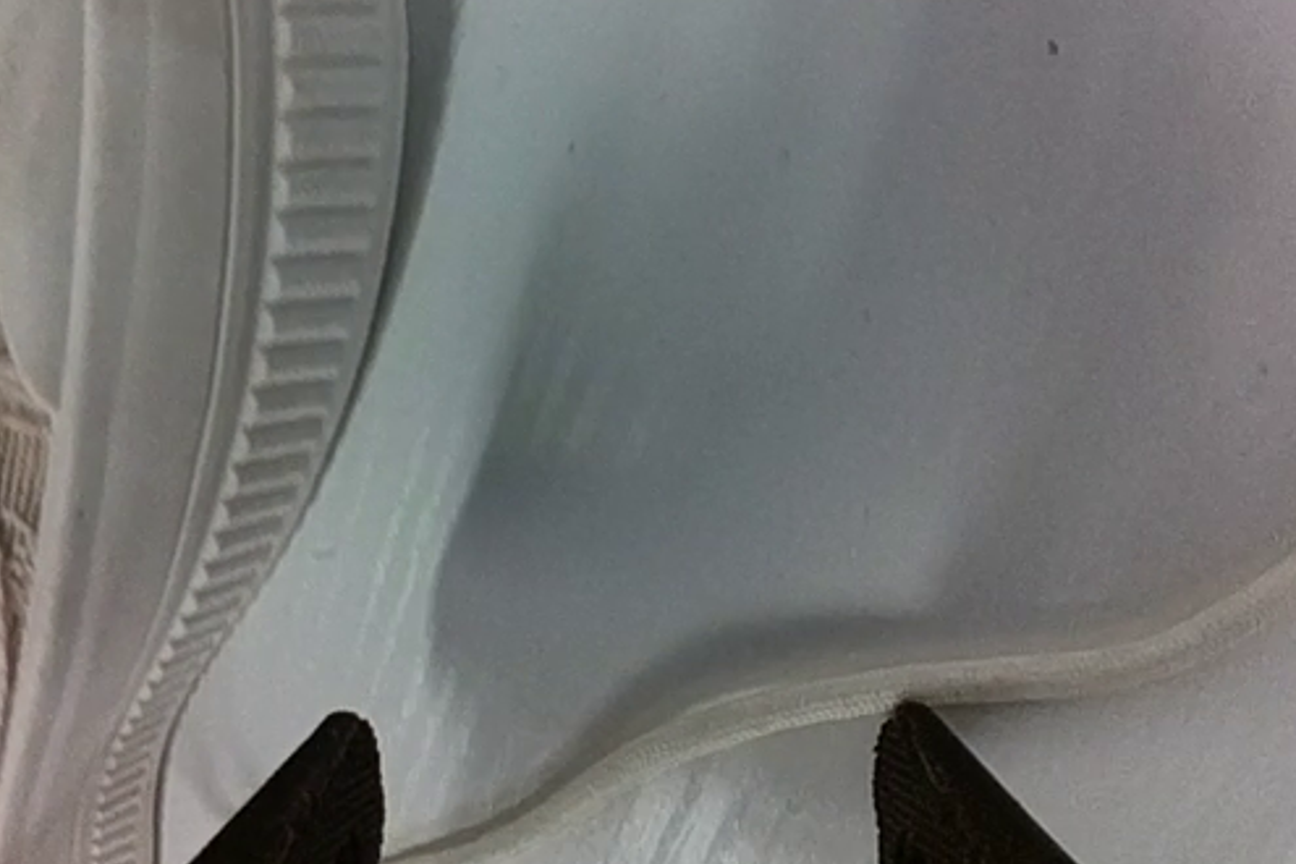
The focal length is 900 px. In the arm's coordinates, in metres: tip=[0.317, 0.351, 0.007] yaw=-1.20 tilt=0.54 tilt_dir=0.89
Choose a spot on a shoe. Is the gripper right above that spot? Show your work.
Shoe: at (111, 58)
Spot straight below the gripper: (670, 716)
Error right in the picture ~ -0.039 m
Error up in the picture ~ 0.072 m
Picture right, in the arm's axes = (cos(yaw), sin(yaw)) = (cos(-1.20), sin(-1.20)) = (0.362, -0.932)
Picture up, in the arm's axes = (-sin(yaw), cos(yaw)) = (0.932, 0.362)
Move = error right * picture right + error up * picture up = -0.039 * (0.362, -0.932) + 0.072 * (0.932, 0.362) = (0.053, 0.062) m
New position = tip + move = (0.317, 0.351) + (0.053, 0.062) = (0.370, 0.413) m
Distance to move = sqrt(0.053**2 + 0.062**2) = 0.082 m
Lined up (within 0.02 m)? 0.082 >= 0.02, so no
